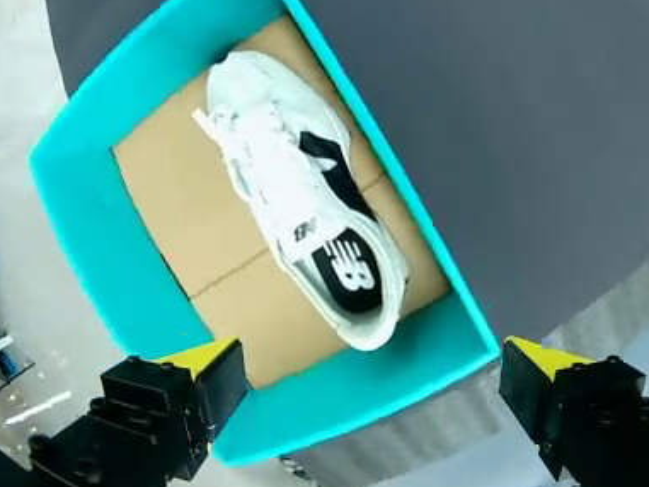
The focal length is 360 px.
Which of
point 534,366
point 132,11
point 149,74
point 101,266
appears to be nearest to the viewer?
point 534,366

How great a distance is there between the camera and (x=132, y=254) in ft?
1.210

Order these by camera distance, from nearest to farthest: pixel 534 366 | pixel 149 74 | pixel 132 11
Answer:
1. pixel 534 366
2. pixel 149 74
3. pixel 132 11

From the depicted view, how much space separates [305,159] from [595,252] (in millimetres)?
369

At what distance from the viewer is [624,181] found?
0.329 meters

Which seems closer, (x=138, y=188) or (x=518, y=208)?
(x=518, y=208)

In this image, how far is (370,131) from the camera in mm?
226

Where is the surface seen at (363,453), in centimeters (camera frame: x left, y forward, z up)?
(-4.7, 46.7, -31.3)

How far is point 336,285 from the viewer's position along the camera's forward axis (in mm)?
342

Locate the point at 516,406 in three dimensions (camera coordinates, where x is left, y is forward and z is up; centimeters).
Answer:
(-5.5, 8.9, -5.1)

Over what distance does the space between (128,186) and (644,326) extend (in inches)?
29.60

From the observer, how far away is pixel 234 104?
297 mm

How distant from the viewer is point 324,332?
0.415m

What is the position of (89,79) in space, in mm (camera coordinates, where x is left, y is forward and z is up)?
(211, 240, 133)

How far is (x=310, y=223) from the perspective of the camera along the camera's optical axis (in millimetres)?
274

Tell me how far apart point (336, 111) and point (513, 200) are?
0.710 ft

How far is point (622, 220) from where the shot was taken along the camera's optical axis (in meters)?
0.342

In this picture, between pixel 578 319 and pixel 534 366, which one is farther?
pixel 578 319

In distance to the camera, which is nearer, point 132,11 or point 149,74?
point 149,74

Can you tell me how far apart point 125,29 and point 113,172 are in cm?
18.8

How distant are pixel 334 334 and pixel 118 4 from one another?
520 mm

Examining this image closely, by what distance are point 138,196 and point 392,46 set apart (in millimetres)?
343

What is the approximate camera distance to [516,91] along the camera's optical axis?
1.066ft
